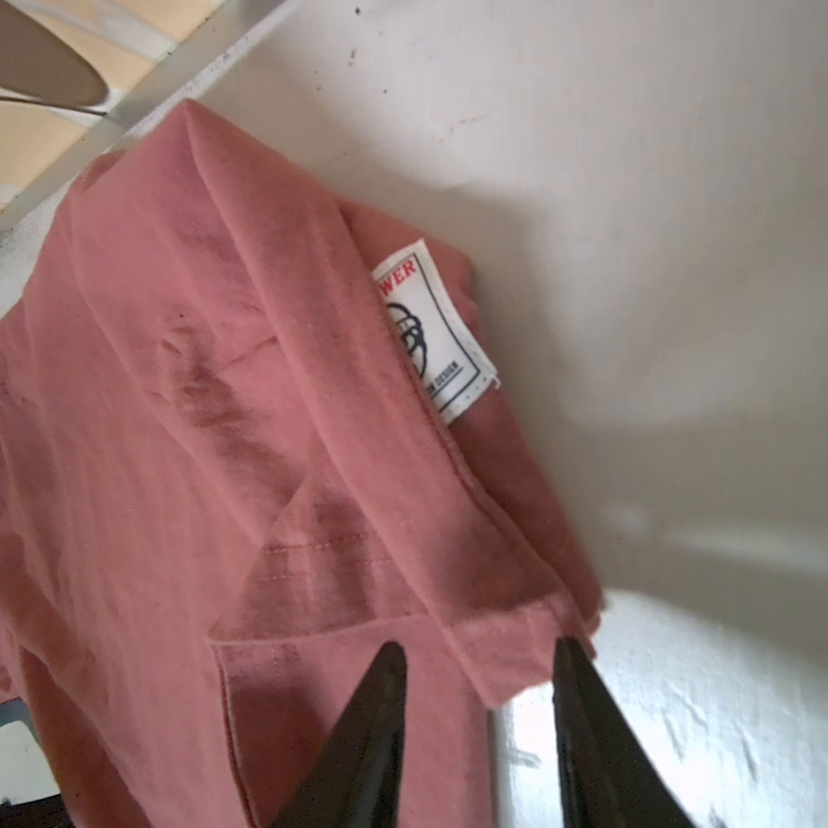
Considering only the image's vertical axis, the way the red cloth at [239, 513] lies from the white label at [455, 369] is down.
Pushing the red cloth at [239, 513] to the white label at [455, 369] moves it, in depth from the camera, closer
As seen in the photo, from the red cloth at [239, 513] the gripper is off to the right.
